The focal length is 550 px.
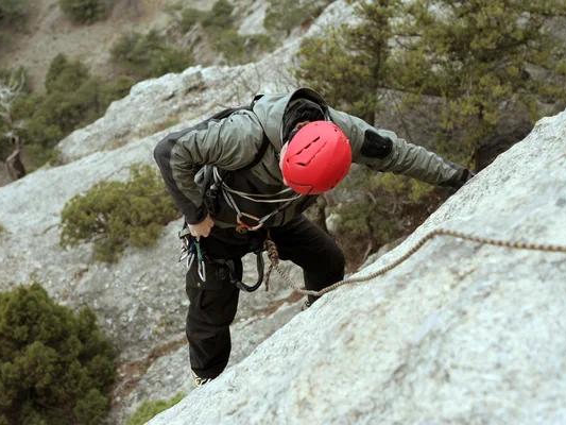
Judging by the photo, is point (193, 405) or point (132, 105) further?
point (132, 105)

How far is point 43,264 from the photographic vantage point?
11.1 metres

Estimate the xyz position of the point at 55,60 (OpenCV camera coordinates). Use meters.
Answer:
(-14.70, -9.86, 35.34)

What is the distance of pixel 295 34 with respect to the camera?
25.0 m

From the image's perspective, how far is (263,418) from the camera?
7.87ft

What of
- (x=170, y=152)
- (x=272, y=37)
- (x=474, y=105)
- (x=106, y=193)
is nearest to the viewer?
(x=170, y=152)

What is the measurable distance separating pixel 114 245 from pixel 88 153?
9.94 m

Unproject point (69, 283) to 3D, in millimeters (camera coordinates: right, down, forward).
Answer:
(-4027, 1332, 10309)

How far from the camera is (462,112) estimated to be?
741 cm

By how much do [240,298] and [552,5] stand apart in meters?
6.14

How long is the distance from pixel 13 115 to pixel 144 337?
18727 millimetres

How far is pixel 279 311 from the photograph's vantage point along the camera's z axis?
800 cm

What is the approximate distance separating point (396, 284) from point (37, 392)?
732cm

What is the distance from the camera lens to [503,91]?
7443 mm

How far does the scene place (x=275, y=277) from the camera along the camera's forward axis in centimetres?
884

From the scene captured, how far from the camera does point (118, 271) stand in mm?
9987

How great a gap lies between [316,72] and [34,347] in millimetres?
5877

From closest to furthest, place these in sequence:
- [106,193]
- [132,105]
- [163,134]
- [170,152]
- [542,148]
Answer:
[542,148] < [170,152] < [106,193] < [163,134] < [132,105]

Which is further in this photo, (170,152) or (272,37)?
(272,37)

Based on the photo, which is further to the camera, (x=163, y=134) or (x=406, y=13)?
(x=163, y=134)

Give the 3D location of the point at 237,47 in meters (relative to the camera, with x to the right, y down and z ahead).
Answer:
(-2.31, -8.36, 27.73)

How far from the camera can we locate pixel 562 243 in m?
2.04

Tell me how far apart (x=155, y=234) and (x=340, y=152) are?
24.5ft
